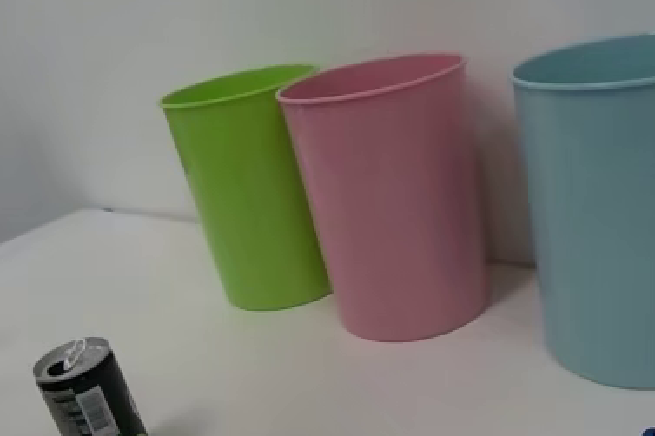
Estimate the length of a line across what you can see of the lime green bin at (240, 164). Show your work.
Physical size ~ 26.0 cm
Edges: (236, 74), (253, 308)
Apparent size = sqrt((253 - 236)**2 + (308 - 74)**2) = 235 px
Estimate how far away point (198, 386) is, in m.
0.60
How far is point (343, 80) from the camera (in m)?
0.65
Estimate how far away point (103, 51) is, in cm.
92.7
